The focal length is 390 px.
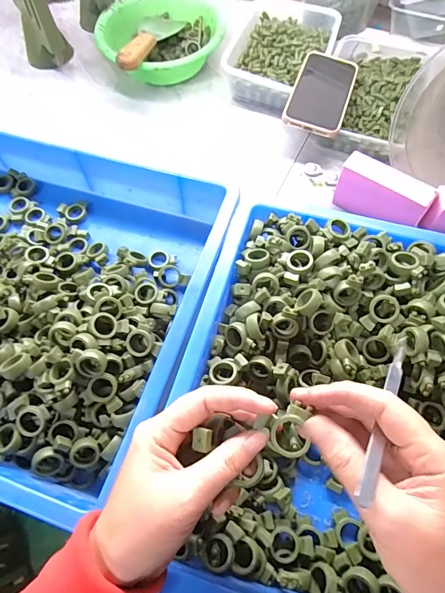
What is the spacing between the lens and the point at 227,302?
40.1 centimetres

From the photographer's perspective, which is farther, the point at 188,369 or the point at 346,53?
the point at 346,53

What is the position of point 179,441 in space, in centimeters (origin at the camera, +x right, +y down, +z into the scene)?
(-2.8, 9.5, 25.4)

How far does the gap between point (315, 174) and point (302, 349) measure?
0.933 feet

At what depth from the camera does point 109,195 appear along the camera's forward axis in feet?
1.718

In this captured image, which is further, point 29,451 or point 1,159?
point 1,159

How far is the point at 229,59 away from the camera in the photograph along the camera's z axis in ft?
1.920

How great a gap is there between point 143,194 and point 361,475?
0.415m

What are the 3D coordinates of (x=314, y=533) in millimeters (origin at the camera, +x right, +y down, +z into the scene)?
(82, 212, 344)

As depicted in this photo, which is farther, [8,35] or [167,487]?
[8,35]

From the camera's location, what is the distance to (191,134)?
61.7 centimetres

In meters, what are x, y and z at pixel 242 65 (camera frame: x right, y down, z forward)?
(0.032, -0.365, 0.609)

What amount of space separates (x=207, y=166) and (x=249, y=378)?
0.385 meters

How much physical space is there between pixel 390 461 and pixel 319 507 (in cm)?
14.9

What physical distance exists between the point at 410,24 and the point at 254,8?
26.6 centimetres

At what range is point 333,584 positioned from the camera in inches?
12.00

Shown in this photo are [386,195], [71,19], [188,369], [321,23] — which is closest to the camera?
[188,369]

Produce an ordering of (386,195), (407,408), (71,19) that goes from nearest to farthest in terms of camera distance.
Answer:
(407,408) < (386,195) < (71,19)

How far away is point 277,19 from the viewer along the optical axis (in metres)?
0.661

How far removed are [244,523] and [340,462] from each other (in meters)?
0.140

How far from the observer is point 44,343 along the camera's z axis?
1.256 feet

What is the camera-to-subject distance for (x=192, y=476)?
0.767ft

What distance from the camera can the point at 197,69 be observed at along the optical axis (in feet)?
2.031
